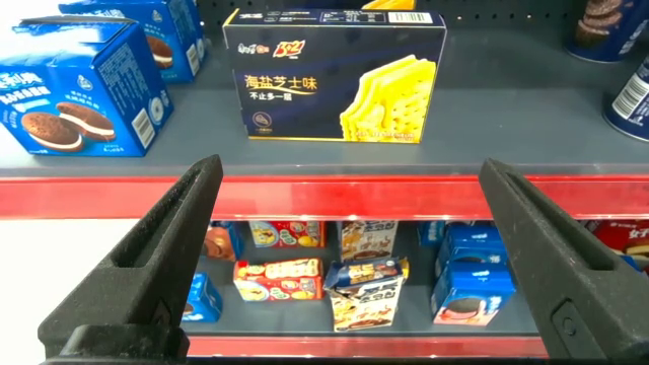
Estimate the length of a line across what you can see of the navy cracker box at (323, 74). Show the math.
Actual size ≈ 16.3 cm
Opposite edges: (233, 72), (435, 77)
Size in the image = √((435 − 233)² + (77 − 72)²) = 202 px
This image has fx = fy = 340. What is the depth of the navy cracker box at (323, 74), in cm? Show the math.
Depth = focal length × actual size ÷ size in the image = 340 × 16.3 ÷ 202 = 27.4 cm
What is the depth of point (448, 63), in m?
0.419
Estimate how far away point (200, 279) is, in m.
0.573
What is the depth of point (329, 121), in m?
0.307
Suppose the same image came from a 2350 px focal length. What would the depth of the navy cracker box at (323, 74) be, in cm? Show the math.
Depth = focal length × actual size ÷ size in the image = 2350 × 16.3 ÷ 202 = 189.6 cm
